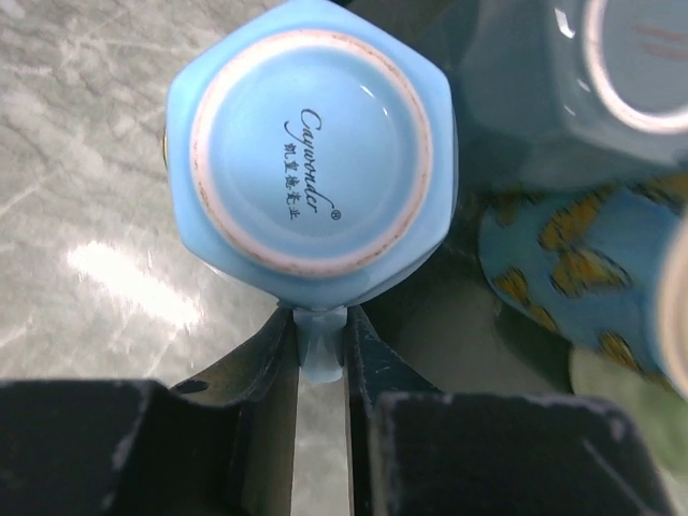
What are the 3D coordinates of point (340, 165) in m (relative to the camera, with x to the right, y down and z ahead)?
(0.000, -0.020, 0.087)

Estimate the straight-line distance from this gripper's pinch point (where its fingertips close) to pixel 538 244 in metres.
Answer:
0.090

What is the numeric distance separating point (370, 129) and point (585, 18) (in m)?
0.056

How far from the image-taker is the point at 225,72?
0.273ft

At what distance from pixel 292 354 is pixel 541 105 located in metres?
0.086

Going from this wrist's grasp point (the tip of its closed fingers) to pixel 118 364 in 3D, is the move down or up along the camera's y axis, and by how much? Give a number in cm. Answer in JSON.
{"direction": "down", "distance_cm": 3.5}

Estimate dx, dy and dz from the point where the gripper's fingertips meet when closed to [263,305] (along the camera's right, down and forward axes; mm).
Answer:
(-34, 5, 65)

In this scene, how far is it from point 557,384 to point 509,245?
11.0cm

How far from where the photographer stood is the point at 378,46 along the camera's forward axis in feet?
0.287

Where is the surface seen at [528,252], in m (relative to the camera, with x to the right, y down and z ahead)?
(0.078, -0.004, 0.175)

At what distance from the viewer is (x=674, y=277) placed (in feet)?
0.369

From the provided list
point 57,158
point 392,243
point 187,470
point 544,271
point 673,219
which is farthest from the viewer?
point 57,158

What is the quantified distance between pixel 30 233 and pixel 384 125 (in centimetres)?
18.5

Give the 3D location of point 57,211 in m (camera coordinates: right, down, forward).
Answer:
(-0.131, -0.023, 0.191)

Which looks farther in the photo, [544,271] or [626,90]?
[544,271]

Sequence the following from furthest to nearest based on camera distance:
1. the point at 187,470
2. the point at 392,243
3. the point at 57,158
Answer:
the point at 57,158, the point at 392,243, the point at 187,470

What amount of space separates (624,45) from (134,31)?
0.185 metres

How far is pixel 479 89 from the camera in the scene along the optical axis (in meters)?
0.118

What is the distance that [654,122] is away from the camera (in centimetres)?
10.0

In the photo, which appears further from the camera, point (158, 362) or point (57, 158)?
point (158, 362)

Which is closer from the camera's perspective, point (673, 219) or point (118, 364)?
point (673, 219)

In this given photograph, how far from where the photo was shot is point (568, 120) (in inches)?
4.00

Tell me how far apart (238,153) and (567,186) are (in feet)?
0.340

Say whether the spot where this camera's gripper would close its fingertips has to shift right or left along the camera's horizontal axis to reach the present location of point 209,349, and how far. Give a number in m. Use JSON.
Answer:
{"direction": "left", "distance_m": 0.062}

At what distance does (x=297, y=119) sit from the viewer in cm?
8.5

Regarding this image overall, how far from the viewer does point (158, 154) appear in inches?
7.59

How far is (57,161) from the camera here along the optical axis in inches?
7.38
